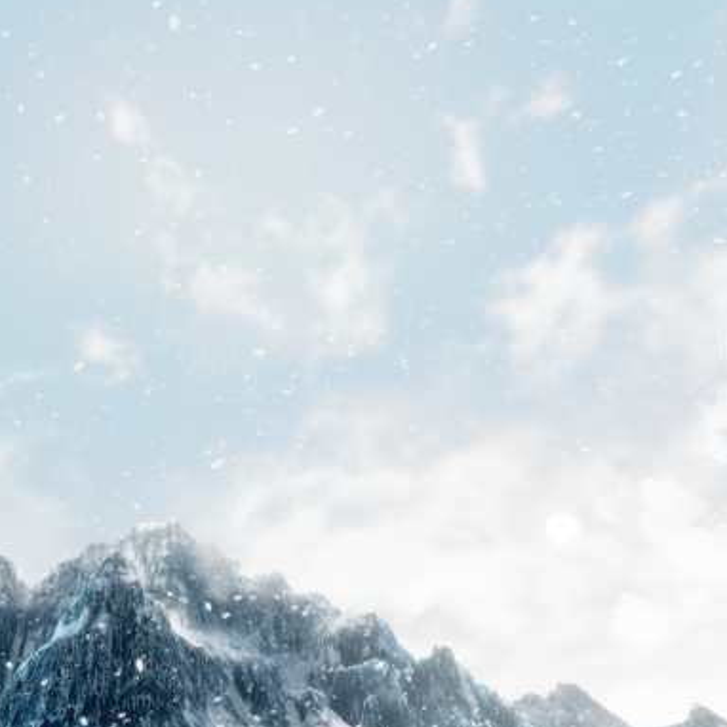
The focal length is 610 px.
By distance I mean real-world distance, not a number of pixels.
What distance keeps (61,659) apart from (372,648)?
1910 centimetres

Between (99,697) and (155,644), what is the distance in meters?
3.06

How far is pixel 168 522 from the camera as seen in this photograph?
148 ft

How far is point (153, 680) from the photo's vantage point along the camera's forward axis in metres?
24.7

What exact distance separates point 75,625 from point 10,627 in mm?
12995

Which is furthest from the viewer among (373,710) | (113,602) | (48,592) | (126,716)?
(48,592)

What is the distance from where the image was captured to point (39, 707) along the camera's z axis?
74.4ft

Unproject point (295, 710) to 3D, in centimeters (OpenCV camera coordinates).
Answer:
(-360, 1840, 3105)

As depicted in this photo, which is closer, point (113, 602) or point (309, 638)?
point (113, 602)

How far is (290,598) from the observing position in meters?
43.2

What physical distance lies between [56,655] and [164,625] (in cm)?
648

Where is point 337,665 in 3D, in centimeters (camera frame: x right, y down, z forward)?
(-167, 1882, 3661)

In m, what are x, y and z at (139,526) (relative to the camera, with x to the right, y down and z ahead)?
(-16.97, 12.75, 45.06)

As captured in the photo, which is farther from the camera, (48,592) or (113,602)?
(48,592)

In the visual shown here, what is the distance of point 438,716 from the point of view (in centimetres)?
3225

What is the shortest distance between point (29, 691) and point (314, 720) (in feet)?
44.7

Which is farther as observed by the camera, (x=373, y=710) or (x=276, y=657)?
(x=276, y=657)

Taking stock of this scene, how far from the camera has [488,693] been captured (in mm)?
35577

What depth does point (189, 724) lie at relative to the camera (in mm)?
23806

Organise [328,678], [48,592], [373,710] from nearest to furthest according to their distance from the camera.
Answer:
[373,710] → [328,678] → [48,592]

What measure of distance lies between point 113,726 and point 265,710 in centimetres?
878

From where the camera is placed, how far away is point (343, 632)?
38.6 metres

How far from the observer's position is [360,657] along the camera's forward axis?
121ft
